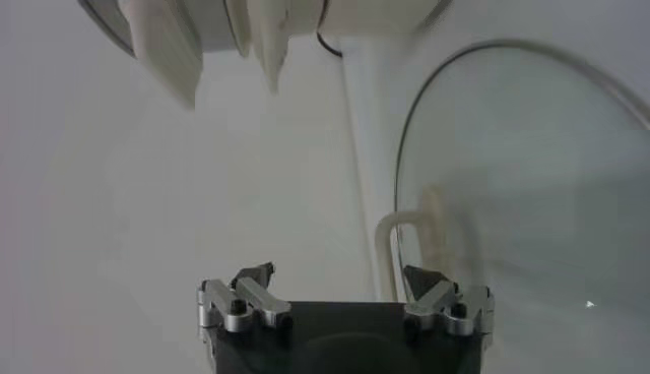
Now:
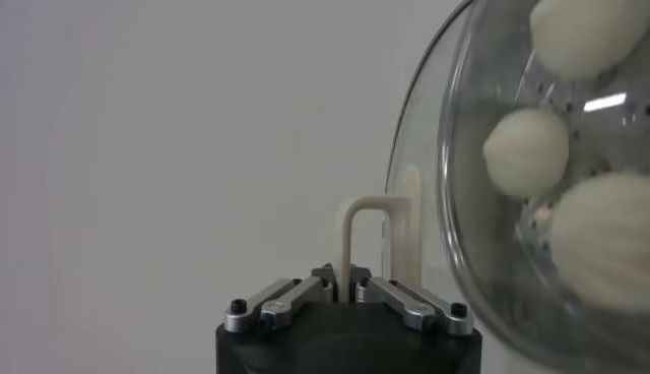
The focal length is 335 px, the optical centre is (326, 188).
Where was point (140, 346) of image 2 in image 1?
out of view
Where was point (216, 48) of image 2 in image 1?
out of view
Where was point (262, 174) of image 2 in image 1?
[68, 98]
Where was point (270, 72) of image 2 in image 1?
out of view
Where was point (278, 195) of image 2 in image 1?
[90, 116]
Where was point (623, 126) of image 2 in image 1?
out of view
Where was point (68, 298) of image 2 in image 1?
out of view
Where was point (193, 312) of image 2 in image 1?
[17, 253]
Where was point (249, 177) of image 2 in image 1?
[54, 104]
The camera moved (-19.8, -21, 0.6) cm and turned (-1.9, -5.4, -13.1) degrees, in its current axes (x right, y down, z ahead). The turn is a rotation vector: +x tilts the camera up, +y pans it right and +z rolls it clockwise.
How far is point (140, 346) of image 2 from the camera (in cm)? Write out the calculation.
Match in image 1: out of view, so can't triangulate
Estimated depth ≈ 50.1 cm
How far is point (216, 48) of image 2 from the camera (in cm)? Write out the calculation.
Match in image 1: out of view, so can't triangulate
Estimated depth ≈ 50.6 cm
